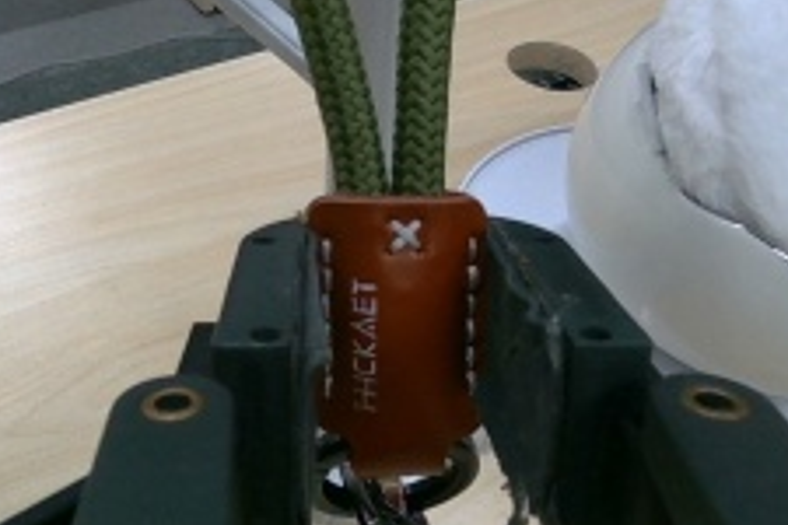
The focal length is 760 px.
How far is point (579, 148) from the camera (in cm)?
23.8
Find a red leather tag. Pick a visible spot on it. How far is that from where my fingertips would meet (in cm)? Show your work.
Where the fingertips would meet: pixel (401, 278), depth: about 11.4 cm
Red leather tag: pixel (401, 239), depth: about 9.3 cm
Ahead = object depth - fingertip depth = 9.3 - 11.4 = -2.1 cm
Right of the fingertips: about -0.2 cm
Down from the fingertips: about -0.6 cm
Distance = sqrt(ahead^2 + right^2 + down^2) = sqrt((-2.1)^2 + (-0.2)^2 + (-0.6)^2) = 2.2 cm
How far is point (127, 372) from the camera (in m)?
0.26
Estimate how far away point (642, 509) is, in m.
0.07
